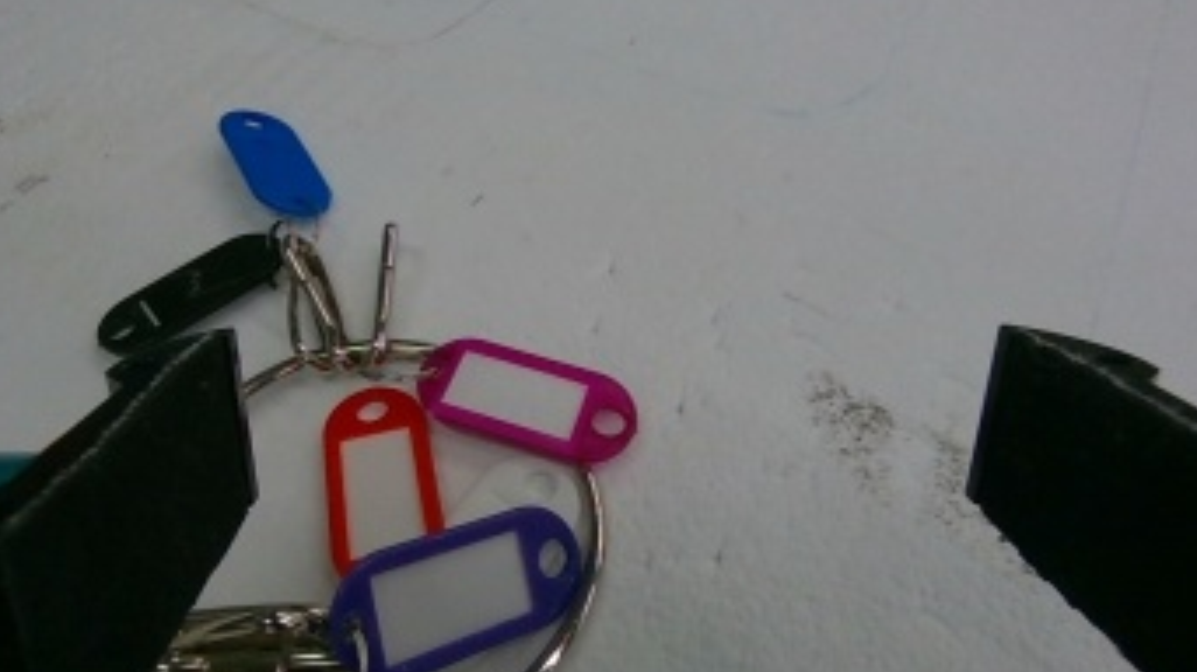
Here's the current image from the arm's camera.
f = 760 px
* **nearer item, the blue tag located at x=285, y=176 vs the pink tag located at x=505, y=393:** The pink tag
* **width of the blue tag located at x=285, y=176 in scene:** 18 mm
